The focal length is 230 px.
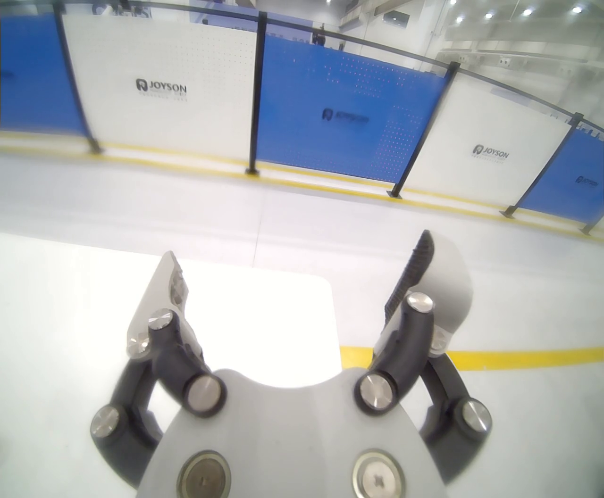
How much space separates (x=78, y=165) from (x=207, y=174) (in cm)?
103.2

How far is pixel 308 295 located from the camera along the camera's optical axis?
1.497 ft

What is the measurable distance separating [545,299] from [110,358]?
2.41m

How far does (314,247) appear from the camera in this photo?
151.4 cm

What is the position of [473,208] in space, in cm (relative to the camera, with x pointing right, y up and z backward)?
(186.8, 32.6, -236.5)

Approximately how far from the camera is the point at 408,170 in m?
2.19

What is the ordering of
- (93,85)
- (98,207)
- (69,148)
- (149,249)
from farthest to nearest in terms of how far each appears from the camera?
(69,148) → (93,85) → (98,207) → (149,249)

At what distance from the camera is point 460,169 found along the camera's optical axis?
2.22m

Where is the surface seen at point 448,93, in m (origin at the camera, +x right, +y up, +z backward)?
(1.218, 1.190, -1.777)

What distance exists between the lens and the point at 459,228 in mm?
2036

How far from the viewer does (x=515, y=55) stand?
6.112 ft

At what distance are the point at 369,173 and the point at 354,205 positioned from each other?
471 mm

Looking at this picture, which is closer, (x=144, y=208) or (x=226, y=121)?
(x=144, y=208)

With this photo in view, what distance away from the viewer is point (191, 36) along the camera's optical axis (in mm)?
1502

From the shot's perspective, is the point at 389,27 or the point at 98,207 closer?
the point at 98,207

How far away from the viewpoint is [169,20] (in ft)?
4.70

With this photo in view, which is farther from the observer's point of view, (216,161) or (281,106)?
(216,161)

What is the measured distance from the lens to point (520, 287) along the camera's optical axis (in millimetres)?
1564

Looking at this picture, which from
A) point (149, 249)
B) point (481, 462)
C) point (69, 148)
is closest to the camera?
point (481, 462)

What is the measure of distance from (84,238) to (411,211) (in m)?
2.45

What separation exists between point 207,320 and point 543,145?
10.626 feet

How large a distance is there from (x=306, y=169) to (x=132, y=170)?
1483 mm

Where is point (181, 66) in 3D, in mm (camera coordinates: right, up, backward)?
(-870, 1281, -1616)
